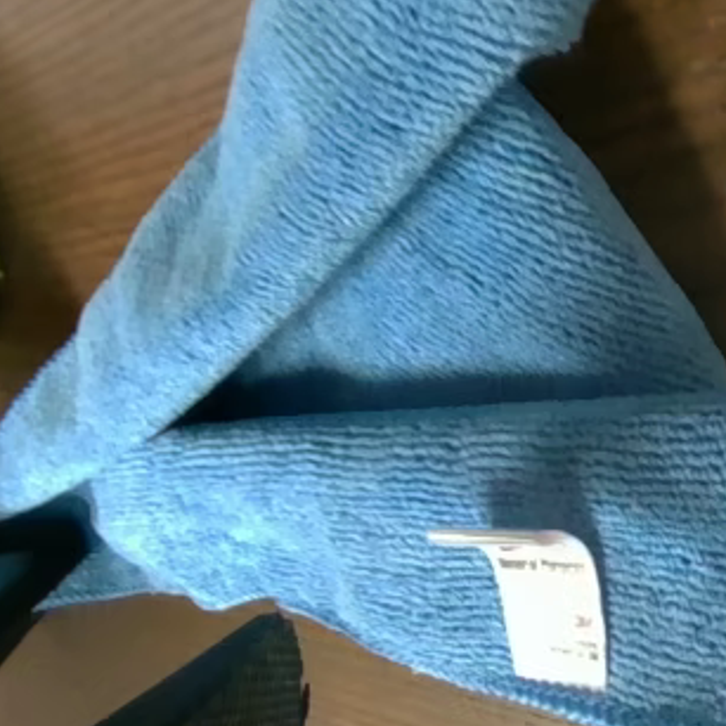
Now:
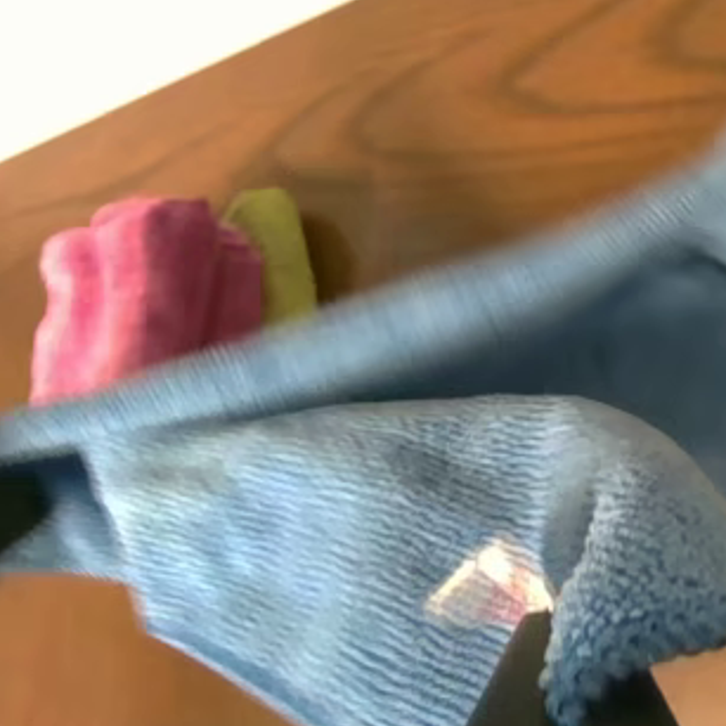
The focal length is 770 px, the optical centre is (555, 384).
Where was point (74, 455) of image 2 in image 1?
moved
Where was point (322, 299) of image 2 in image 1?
out of view
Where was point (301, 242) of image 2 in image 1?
out of view
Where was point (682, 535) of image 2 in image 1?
moved
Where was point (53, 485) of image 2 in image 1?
moved
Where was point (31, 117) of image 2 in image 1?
out of view
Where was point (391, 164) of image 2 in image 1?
out of view
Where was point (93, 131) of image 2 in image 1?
out of view
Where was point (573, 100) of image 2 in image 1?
out of view
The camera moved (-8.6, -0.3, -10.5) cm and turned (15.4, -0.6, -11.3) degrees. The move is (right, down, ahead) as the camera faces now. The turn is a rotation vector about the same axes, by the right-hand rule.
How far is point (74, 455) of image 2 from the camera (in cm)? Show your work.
Same point in image 1: it moved, so can't triangulate
Depth by eye: about 22.3 cm
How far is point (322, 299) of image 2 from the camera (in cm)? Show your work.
Same point in image 1: out of view, so can't triangulate
Depth by eye: about 43.1 cm
